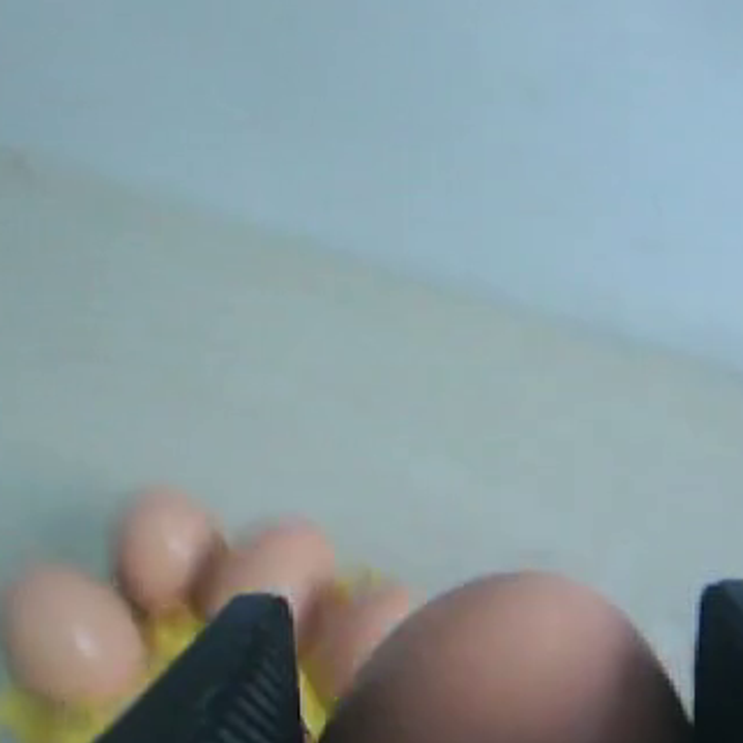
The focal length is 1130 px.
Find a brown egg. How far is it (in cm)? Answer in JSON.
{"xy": [70, 633], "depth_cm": 40.7}
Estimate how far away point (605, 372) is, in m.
0.61
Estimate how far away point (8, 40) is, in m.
0.74
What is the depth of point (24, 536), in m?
0.55
